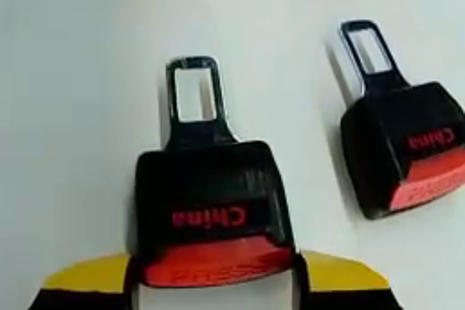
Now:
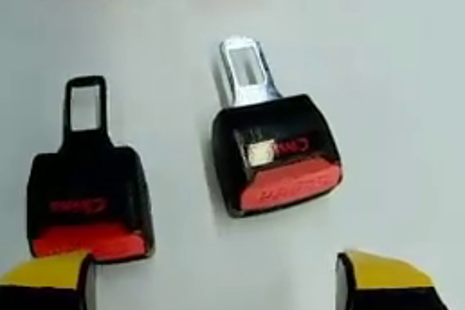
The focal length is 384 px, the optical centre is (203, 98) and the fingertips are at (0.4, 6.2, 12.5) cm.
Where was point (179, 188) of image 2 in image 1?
[310, 188]
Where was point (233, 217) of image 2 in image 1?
[369, 217]
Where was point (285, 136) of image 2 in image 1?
[431, 126]
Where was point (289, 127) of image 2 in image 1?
[431, 117]
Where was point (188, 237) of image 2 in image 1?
[324, 241]
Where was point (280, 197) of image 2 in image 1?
[427, 193]
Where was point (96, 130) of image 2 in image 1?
[212, 122]
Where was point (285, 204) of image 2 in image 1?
[424, 201]
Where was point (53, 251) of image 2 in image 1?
[176, 274]
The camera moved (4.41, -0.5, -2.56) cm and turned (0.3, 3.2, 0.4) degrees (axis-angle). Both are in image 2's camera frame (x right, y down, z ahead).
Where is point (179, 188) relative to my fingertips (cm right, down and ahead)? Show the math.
Match in image 1: (310, 188)
Lens distortion: small
With the camera's turn undone = (310, 188) rotated by (-0.3, -3.2, -0.4) degrees = (288, 188)
Disparity in x = 288 − 179 = 109 px
Pixels from centre = 288 − 203 = 85 px
Depth = (focal length × move right − pixels from centre × move ahead) / disparity = (384 × 4.41 − 85 × (-2.56)) / 109 = (1693.44 − (-217.6)) / 109 = 1911.04 / 109 = 17.5 cm
Right of the camera = (x − centre x) × depth / focal length = (179 − 203) × 17.5 / 384 = -1.1 cm
Down from the camera = (y − centre y) × depth / focal length = (188 − 98) × 17.5 / 384 = 4.1 cm
From the fingertips = (right, down, depth) − fingertips = (-1.1, 4.1, 17.5) − (0.4, 6.2, 12.5) = (-1.5, -2.1, 5.0) cm
Between the fingers? no
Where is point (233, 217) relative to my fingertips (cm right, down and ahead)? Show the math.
Match in image 1: (369, 217)
Lens distortion: too large to triangulate
Estimated depth ≈ 16.4 cm
Right of the camera ≈ 1.3 cm
Down from the camera ≈ 5.3 cm
From the fingertips = (right, down, depth) − fingertips = (1.3, 5.3, 16.4) − (0.4, 6.2, 12.5) = (0.9, -0.9, 3.9) cm
Between the fingers? no
